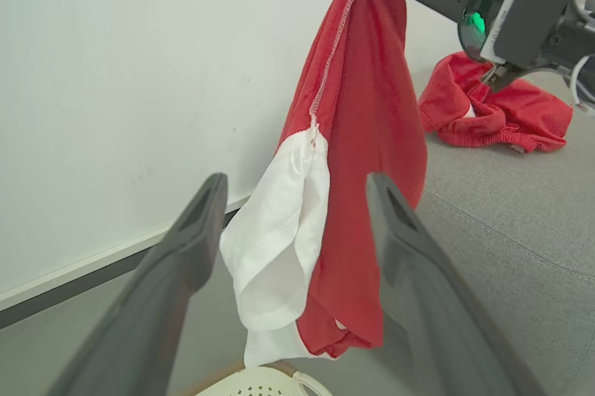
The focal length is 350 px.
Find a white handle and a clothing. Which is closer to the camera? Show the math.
White handle: pixel (301, 377), depth ~ 43.8 cm
Clothing: pixel (522, 118), depth ~ 49.4 cm
Comparison: 43.8 < 49.4
Closer to the camera: white handle
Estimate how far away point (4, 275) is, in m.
0.571
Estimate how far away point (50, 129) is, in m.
0.520
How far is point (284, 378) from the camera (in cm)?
45.4
